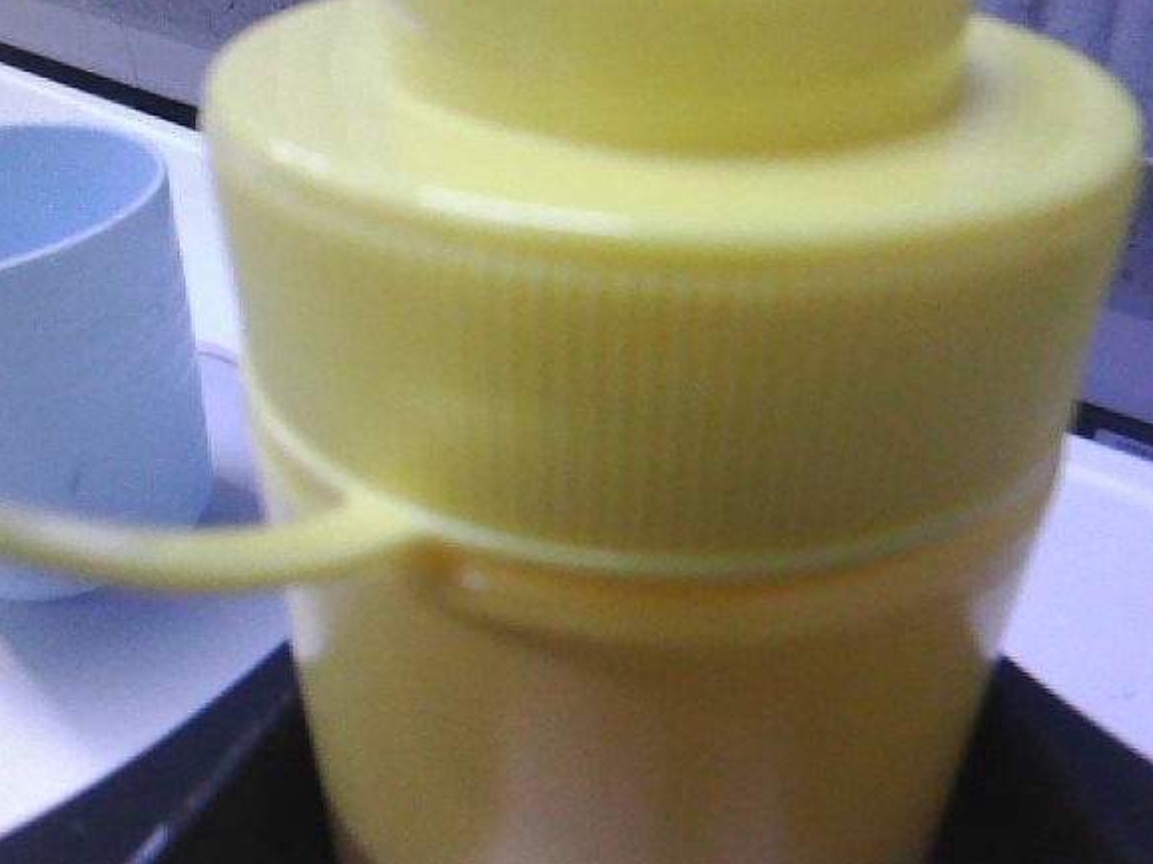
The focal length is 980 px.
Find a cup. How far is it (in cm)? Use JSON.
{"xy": [100, 416], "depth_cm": 18.9}
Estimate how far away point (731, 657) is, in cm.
5.8
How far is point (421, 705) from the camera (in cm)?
6.3
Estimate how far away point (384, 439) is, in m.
0.057
